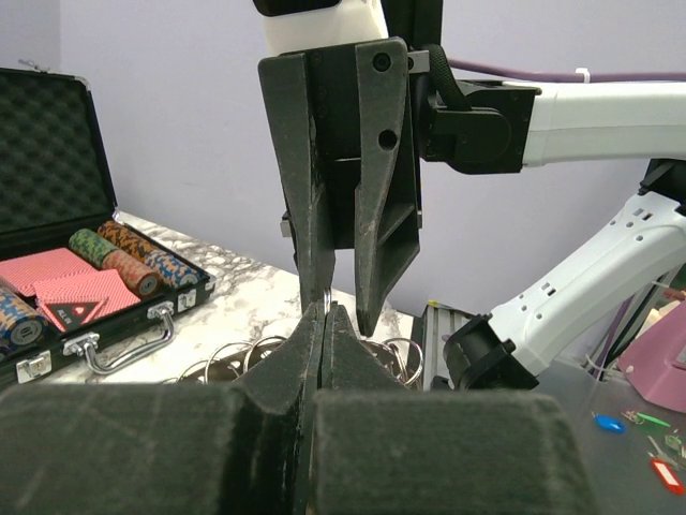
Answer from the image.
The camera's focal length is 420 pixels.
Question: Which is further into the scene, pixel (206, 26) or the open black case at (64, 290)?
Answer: pixel (206, 26)

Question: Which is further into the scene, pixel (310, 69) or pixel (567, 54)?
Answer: pixel (567, 54)

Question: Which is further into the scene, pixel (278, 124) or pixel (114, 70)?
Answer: pixel (114, 70)

